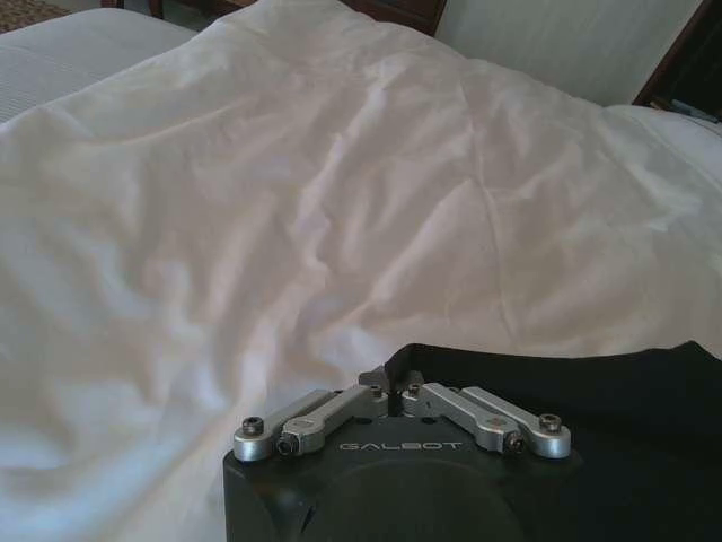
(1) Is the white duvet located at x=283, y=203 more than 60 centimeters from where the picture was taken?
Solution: No.
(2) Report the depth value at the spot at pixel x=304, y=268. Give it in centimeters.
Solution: Its depth is about 36.6 centimeters.
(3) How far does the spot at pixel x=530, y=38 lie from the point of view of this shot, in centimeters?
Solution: It's about 284.8 centimeters away.
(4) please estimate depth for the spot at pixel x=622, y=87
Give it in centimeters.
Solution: 297.8 centimeters or so.
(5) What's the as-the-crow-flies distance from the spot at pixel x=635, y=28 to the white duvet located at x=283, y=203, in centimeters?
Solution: Around 329.5 centimeters, point to point.
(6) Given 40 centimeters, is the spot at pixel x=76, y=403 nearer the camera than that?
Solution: Yes.
